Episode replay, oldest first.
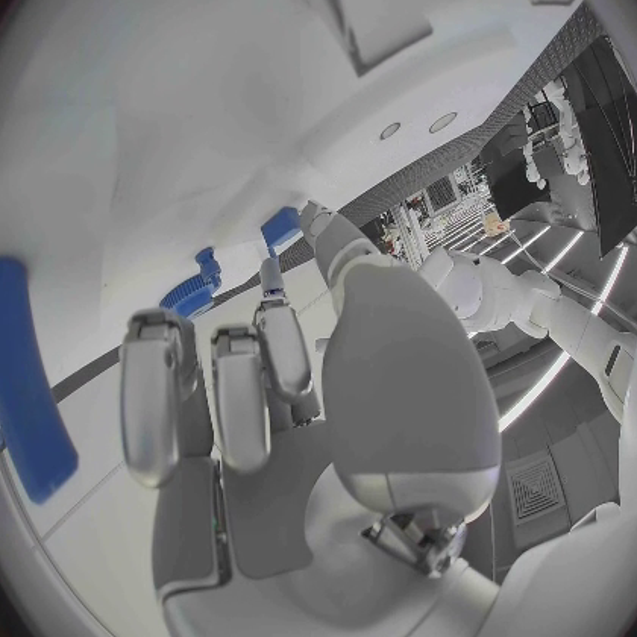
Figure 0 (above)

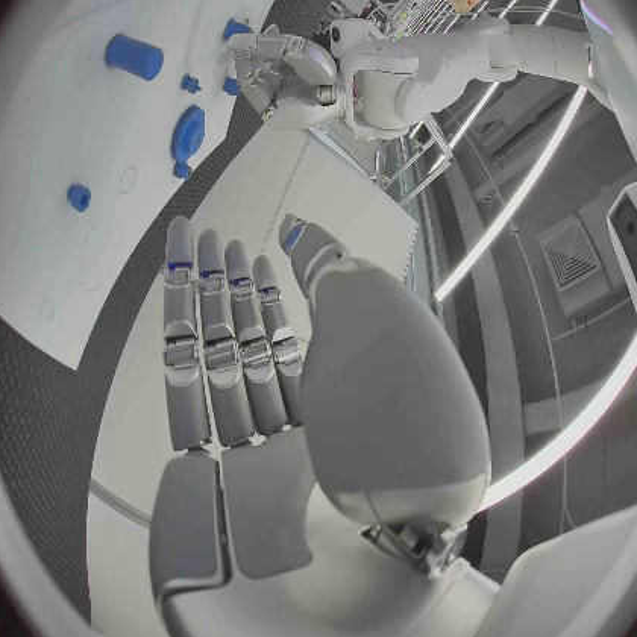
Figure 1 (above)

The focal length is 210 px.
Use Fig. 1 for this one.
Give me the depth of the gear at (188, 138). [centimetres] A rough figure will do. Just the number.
19
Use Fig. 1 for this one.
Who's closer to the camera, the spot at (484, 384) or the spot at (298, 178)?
spot at (298, 178)
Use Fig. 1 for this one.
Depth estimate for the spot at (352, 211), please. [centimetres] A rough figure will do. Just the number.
117
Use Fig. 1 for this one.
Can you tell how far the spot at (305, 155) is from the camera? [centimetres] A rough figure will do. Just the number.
116
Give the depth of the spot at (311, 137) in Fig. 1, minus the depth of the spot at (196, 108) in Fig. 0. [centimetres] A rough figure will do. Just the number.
107
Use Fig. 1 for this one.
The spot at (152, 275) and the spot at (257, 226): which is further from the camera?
spot at (257, 226)
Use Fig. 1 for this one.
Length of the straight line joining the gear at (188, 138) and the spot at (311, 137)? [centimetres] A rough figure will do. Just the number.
119
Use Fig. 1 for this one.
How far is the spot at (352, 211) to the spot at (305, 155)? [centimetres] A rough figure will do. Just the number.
44
